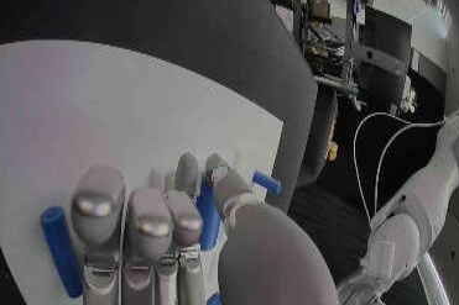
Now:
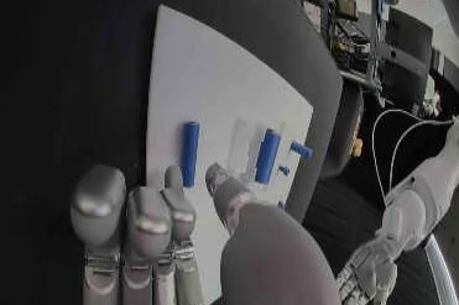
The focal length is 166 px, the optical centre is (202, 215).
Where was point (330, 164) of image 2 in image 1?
[306, 171]
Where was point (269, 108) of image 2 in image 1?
[213, 138]
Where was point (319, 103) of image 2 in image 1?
[292, 114]
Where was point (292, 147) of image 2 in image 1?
[255, 179]
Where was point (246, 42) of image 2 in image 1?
[159, 46]
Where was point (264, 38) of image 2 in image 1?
[196, 36]
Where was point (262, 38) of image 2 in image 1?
[193, 36]
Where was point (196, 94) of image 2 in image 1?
[65, 160]
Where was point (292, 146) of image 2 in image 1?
[255, 178]
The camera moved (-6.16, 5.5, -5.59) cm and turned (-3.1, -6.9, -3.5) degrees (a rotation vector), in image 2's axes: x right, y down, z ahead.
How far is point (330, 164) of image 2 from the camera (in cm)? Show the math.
Match in image 1: (306, 171)
Lens distortion: too large to triangulate
Depth by eye ~ 116.3 cm
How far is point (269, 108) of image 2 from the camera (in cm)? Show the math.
Match in image 1: (213, 138)
Lens distortion: too large to triangulate
Depth by eye ~ 20.8 cm
